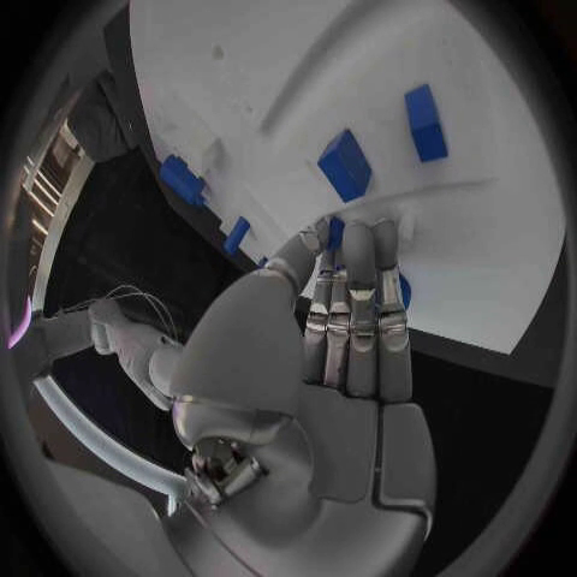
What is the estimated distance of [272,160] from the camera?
0.102 meters

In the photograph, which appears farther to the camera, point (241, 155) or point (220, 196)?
point (220, 196)

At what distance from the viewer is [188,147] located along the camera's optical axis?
0.104 meters

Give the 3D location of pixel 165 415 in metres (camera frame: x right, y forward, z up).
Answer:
(-1.035, 0.950, -0.831)

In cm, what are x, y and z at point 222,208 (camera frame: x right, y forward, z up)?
(-10.2, 22.1, 9.7)

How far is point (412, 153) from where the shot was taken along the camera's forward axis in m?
0.047

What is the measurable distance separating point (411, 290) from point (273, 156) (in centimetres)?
14.2

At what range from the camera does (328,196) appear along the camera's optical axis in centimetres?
9.9

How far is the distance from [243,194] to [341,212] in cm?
10.0

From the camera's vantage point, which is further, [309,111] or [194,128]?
[194,128]

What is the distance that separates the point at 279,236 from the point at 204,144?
104 millimetres

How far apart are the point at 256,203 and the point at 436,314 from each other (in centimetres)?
20.1

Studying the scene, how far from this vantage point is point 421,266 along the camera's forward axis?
9.7cm

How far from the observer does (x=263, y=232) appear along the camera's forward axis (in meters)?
0.182

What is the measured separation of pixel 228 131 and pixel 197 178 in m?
0.105

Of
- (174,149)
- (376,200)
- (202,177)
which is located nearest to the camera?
(376,200)

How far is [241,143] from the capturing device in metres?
0.103

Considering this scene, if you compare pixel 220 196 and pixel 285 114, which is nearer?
pixel 285 114

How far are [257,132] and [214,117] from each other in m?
0.044

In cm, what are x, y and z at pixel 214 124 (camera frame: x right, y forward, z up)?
(-6.1, 9.6, 10.5)

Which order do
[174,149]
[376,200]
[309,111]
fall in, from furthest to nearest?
1. [174,149]
2. [376,200]
3. [309,111]

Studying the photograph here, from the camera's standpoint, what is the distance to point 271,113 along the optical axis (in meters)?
0.070

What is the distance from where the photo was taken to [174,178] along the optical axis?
6.14 inches
